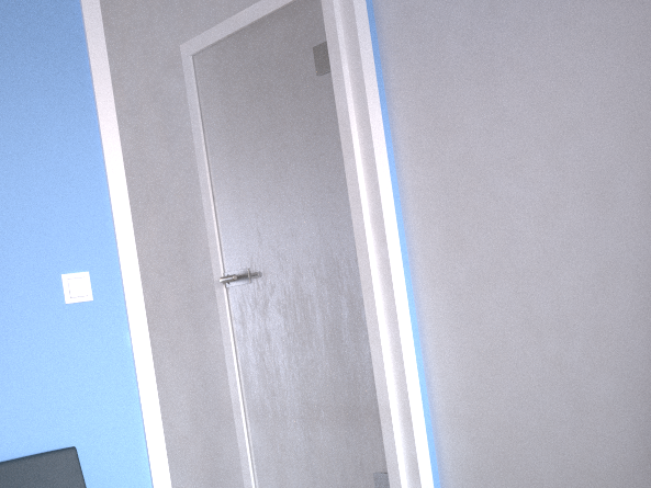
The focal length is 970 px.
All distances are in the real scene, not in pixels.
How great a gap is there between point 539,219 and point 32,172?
144cm

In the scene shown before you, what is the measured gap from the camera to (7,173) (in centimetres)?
253

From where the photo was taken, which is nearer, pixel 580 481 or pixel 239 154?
pixel 580 481

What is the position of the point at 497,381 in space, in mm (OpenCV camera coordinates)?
(540, 431, 3050)

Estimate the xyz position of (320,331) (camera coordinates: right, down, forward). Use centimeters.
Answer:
(-2, 32, 354)

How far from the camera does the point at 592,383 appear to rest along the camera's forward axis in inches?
109

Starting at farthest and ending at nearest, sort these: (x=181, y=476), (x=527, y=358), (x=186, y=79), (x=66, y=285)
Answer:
(x=181, y=476) → (x=186, y=79) → (x=527, y=358) → (x=66, y=285)

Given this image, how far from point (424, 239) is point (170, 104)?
5.74ft

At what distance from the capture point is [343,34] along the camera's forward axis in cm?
337

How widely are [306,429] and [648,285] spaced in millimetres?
1504

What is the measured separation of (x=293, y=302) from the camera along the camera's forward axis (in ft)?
12.0

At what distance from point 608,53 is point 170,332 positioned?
2.72 meters

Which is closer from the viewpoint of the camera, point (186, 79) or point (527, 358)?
point (527, 358)

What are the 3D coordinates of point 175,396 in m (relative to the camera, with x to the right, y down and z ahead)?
(-0.75, 0.76, 4.75)

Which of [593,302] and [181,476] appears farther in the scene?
[181,476]

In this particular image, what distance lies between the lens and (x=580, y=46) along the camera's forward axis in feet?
8.96

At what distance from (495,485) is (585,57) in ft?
4.37

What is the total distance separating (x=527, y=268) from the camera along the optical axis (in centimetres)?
292

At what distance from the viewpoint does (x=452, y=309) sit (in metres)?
3.18

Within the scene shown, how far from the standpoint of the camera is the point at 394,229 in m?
3.30

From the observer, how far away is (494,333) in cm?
305

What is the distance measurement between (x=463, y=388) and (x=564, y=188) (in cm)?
76

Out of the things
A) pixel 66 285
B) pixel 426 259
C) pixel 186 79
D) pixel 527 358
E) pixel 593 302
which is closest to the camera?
pixel 66 285
